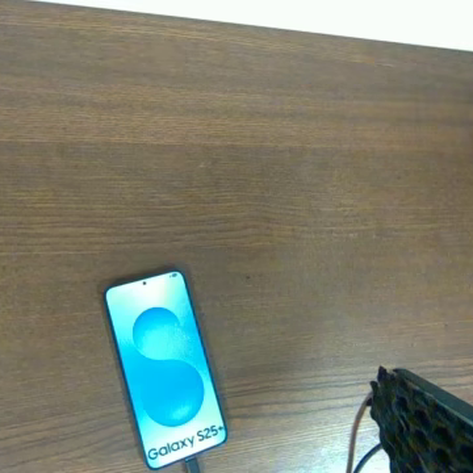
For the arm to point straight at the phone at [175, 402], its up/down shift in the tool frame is 21.8 cm down.
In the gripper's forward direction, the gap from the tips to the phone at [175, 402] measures 19.7 cm.
